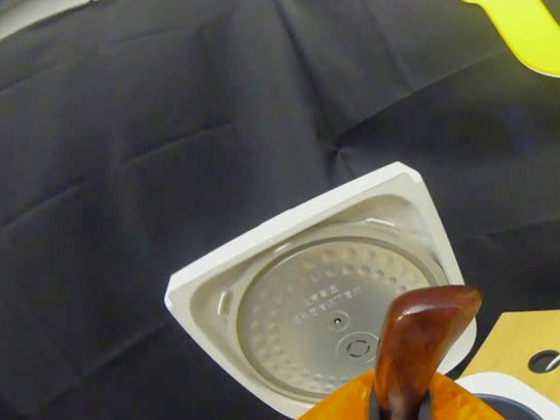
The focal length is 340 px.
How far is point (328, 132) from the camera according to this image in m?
0.884

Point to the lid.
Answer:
(323,308)

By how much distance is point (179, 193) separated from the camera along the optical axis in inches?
35.65

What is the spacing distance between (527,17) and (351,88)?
45.4 centimetres

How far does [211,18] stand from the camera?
0.905 metres

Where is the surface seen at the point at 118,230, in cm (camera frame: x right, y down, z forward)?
(-46.3, 5.2, 84.3)

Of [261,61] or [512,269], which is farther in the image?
[261,61]

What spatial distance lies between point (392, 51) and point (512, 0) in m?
0.298

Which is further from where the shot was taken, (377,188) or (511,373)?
(511,373)

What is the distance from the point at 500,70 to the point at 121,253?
3.322 feet

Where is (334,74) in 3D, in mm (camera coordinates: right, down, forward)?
(112, -391, 775)

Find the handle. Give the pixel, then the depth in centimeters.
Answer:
[410, 349], 8.0 centimeters

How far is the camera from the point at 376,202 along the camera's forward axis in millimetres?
243

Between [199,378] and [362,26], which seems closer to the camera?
[362,26]

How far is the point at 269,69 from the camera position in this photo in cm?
87.8

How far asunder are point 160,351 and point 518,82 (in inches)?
43.84

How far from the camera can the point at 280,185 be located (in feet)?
3.135

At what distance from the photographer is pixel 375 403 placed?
9.3 centimetres

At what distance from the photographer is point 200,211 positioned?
91.6cm
